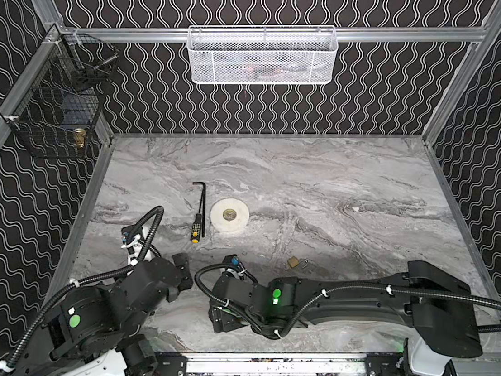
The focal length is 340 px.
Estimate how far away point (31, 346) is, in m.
0.44
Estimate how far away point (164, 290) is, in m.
0.49
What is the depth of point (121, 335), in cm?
47.6
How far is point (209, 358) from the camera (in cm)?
78.8
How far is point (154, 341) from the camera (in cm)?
80.5
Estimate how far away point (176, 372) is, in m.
0.75
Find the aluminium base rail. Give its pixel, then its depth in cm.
(220, 372), 77.1 cm
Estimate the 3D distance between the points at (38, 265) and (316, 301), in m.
0.74
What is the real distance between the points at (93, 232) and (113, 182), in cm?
18.0
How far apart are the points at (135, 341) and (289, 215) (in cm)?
53.0
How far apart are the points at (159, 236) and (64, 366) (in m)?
0.53
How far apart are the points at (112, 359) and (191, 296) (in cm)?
26.0
